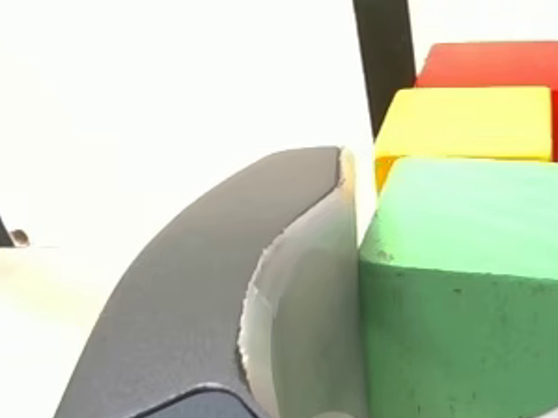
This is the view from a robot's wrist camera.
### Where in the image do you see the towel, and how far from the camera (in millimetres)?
I can't find the towel in this picture.

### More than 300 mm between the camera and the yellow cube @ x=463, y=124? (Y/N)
N.

